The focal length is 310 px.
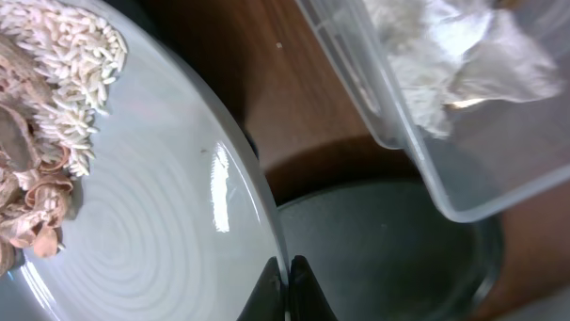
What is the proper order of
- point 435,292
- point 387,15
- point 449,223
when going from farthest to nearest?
point 435,292
point 449,223
point 387,15

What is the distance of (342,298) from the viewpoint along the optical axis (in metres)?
0.365

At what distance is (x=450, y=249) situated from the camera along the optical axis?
0.343m

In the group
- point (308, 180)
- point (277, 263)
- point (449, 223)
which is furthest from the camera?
point (449, 223)

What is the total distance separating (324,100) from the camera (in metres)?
0.225

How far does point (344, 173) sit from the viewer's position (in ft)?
0.866

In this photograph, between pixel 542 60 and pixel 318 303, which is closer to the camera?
pixel 318 303

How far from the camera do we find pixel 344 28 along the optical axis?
0.611 feet

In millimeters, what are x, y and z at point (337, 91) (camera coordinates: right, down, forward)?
(38, -50, 223)

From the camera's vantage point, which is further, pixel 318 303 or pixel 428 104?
pixel 428 104

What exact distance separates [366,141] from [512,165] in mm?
104

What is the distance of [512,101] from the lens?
0.189m

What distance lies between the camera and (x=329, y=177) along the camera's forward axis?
0.865 ft

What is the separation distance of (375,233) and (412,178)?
0.072 m

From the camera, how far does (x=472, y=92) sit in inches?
7.32

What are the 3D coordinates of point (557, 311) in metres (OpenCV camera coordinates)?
(0.398, 0.220, 0.431)

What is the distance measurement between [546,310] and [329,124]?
479mm

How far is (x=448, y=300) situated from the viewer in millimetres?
404

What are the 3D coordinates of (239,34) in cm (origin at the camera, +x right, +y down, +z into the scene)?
(-2.9, -7.9, 19.3)

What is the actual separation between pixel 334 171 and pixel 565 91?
0.161 m

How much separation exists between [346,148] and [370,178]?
4.1cm

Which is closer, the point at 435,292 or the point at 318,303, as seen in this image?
the point at 318,303

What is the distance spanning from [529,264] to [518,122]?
316 mm
